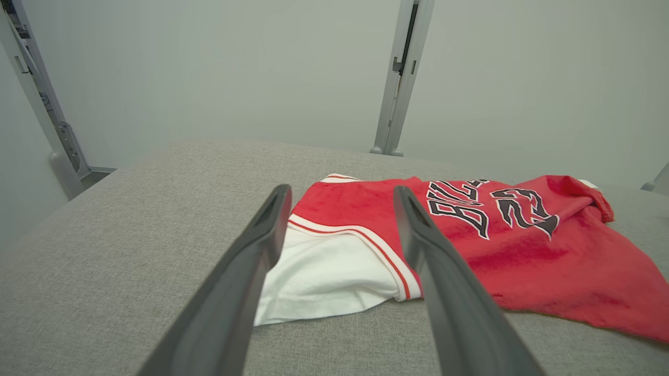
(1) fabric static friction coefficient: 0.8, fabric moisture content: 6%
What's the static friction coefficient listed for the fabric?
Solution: The fabric's static friction coefficient is listed as 0.8.
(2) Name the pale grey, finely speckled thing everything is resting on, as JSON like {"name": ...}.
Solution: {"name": "tabletop"}
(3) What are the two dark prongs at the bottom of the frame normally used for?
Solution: gripping and picking things up
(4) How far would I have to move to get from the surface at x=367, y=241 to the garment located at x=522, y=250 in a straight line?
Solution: roughly 160 millimetres
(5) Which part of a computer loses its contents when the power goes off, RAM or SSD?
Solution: RAM
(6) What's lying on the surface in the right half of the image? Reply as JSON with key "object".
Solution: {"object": "sports jersey"}
